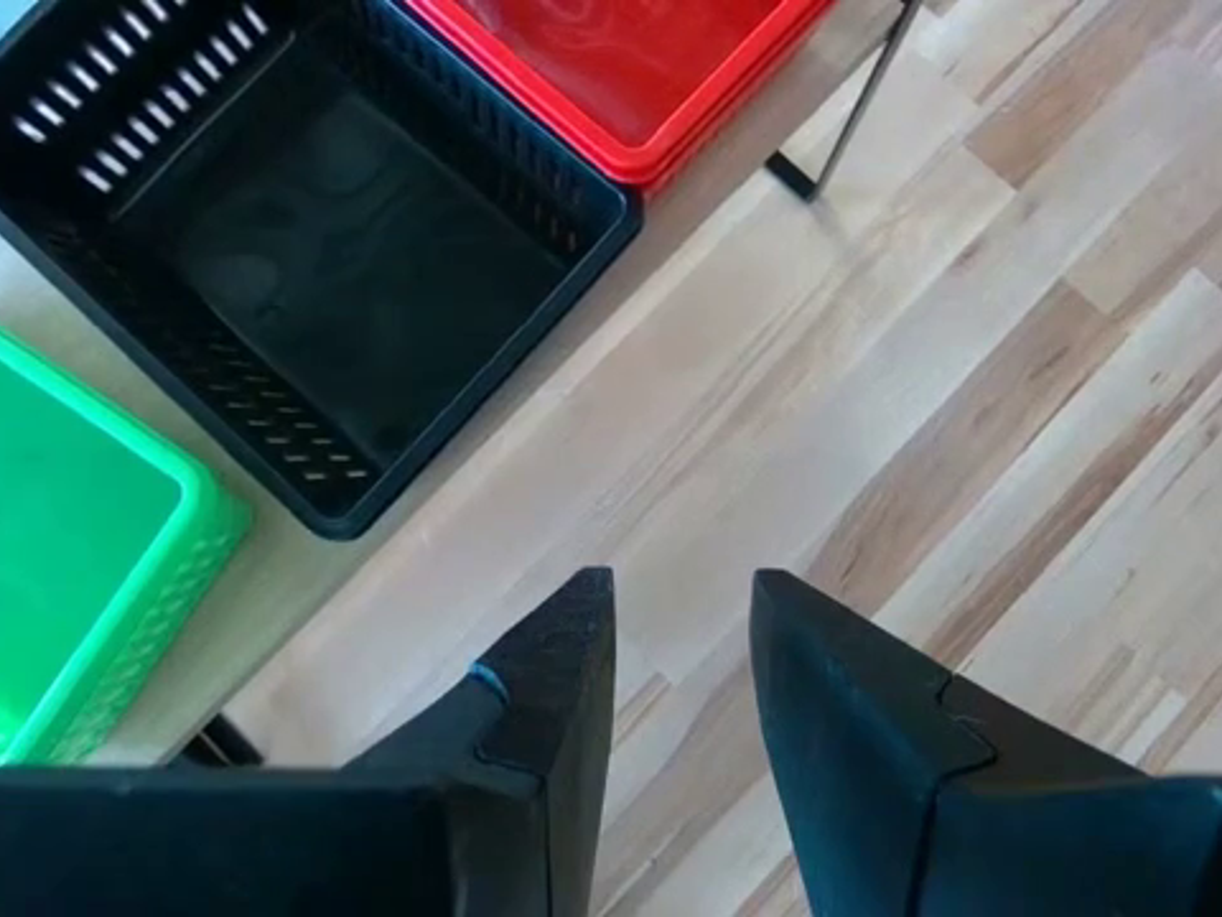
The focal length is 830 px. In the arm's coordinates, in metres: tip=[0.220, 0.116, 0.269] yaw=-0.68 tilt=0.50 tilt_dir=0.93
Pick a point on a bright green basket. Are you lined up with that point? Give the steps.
Bright green basket: at (19, 533)
Where the gripper would land: (660, 597)
Offset right in the picture ≈ -0.198 m
Offset up in the picture ≈ 0.020 m
Picture right, in the arm's axes = (cos(yaw), sin(yaw)) = (cos(-0.68), sin(-0.68)) = (0.778, -0.629)
Picture up, in the arm's axes = (-sin(yaw), cos(yaw)) = (0.629, 0.778)
Move = offset right · picture right + offset up · picture up = -0.198 · (0.778, -0.629) + 0.020 · (0.629, 0.778) = (-0.141, 0.140) m
New position = tip + move = (0.220, 0.116) + (-0.141, 0.140) = (0.079, 0.256) m
Length of the move = √((-0.141)² + 0.140²) = 0.199 m
Lined up (within 0.02 m)? 0.199 ≥ 0.02, so no
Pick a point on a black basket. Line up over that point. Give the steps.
Black basket: at (324, 230)
Where the gripper would land: (660, 597)
Offset right in the picture ≈ -0.109 m
Offset up in the picture ≈ 0.117 m
Picture right, in the arm's axes = (cos(yaw), sin(yaw)) = (cos(-0.68), sin(-0.68)) = (0.778, -0.629)
Picture up, in the arm's axes = (-sin(yaw), cos(yaw)) = (0.629, 0.778)
Move = offset right · picture right + offset up · picture up = -0.109 · (0.778, -0.629) + 0.117 · (0.629, 0.778) = (-0.011, 0.160) m
New position = tip + move = (0.220, 0.116) + (-0.011, 0.160) = (0.209, 0.276) m
Length of the move = √((-0.011)² + 0.160²) = 0.160 m
Already lined up (within 0.02 m)? 0.160 ≥ 0.02, so no
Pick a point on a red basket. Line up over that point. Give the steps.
Red basket: at (635, 72)
Where the gripper would land: (660, 597)
Offset right in the picture ≈ -0.009 m
Offset up in the picture ≈ 0.165 m
Picture right, in the arm's axes = (cos(yaw), sin(yaw)) = (cos(-0.68), sin(-0.68)) = (0.778, -0.629)
Picture up, in the arm's axes = (-sin(yaw), cos(yaw)) = (0.629, 0.778)
Move = offset right · picture right + offset up · picture up = -0.009 · (0.778, -0.629) + 0.165 · (0.629, 0.778) = (0.097, 0.134) m
New position = tip + move = (0.220, 0.116) + (0.097, 0.134) = (0.317, 0.250) m
Length of the move = √(0.097² + 0.134²) = 0.165 m
Already lined up (within 0.02 m)? 0.165 ≥ 0.02, so no
